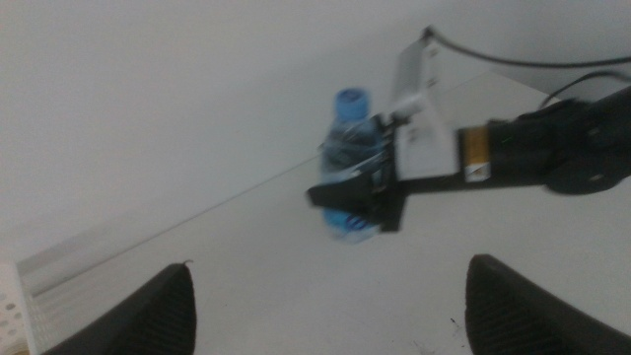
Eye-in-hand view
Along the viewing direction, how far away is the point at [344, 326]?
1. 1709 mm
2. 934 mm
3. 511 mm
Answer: 3. 511 mm
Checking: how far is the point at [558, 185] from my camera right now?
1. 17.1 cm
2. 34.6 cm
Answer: 2. 34.6 cm
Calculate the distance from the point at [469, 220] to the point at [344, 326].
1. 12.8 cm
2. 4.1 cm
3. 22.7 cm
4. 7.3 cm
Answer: 3. 22.7 cm
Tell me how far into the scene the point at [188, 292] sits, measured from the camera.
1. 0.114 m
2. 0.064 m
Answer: 1. 0.114 m
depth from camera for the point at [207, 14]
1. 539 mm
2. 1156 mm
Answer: 1. 539 mm
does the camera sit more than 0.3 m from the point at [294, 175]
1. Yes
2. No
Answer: 1. Yes
